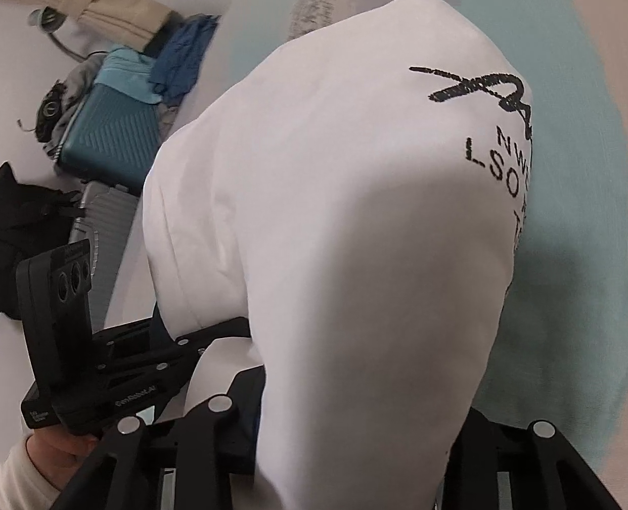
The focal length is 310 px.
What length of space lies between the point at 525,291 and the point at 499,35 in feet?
0.81

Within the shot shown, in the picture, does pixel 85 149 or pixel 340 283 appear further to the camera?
pixel 85 149

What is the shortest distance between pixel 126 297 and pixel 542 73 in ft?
2.50

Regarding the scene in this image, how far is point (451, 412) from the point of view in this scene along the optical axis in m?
0.06

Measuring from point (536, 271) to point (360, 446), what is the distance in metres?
0.17

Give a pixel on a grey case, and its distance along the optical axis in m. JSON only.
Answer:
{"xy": [99, 239], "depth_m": 0.695}

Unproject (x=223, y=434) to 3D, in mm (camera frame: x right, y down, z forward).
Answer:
(-24, 46, 71)

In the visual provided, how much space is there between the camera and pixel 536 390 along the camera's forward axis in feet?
0.47

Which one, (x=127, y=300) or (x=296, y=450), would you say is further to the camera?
(x=127, y=300)

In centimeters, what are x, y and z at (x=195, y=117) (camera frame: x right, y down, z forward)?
(-25.9, -29.8, 60.1)

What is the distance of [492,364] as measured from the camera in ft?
0.55

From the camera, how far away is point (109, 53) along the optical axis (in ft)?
2.08

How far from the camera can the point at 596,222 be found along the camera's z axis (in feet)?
0.47

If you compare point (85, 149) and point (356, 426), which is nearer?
point (356, 426)

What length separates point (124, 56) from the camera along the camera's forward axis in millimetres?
644

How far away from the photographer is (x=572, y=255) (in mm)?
151

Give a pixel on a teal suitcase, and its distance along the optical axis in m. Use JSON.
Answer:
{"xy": [104, 133], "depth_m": 0.665}

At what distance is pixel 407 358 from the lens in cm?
6.0

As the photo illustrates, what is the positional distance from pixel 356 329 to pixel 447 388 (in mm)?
26
